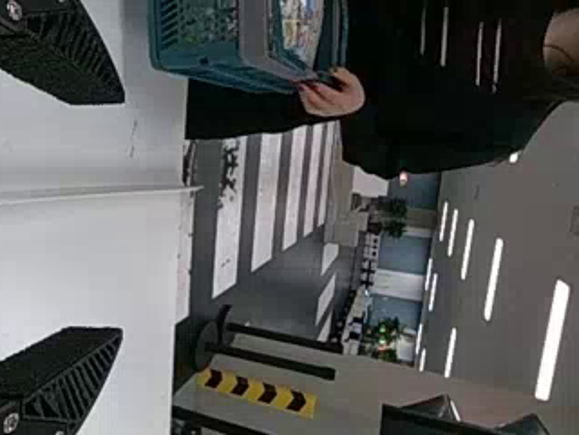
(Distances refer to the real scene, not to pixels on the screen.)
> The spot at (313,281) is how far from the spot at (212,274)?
Approximately 381 cm.
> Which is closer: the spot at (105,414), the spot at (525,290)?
The nearer one is the spot at (105,414).
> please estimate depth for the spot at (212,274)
265 cm from the camera.
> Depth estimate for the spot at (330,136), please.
It's about 620 cm away.
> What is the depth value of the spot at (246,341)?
I'd say 328 cm.
